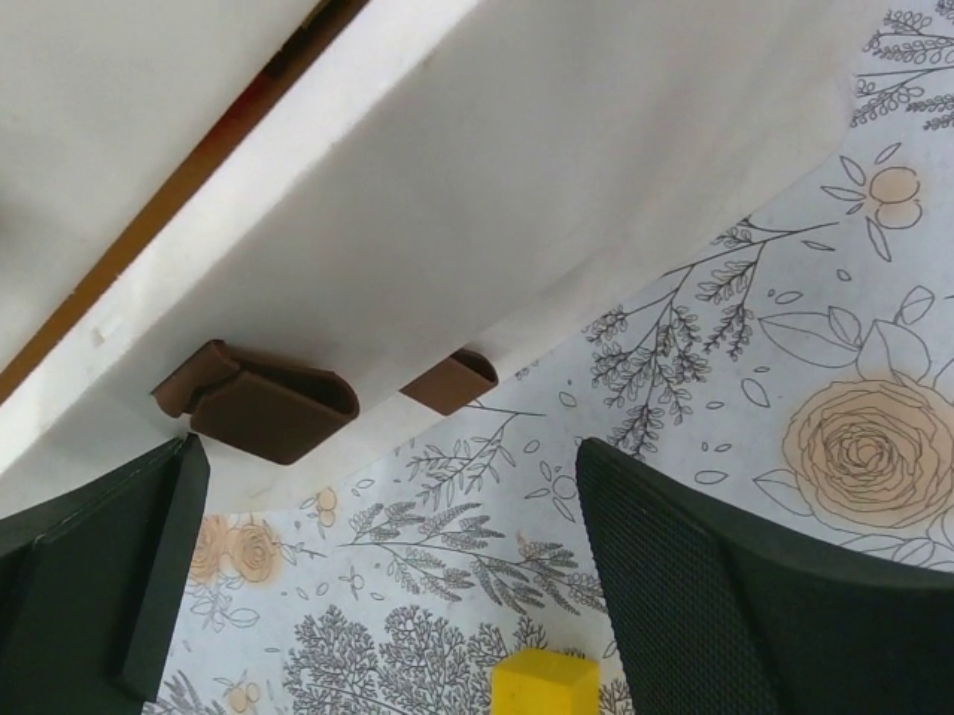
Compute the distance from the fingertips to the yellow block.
0.094 m
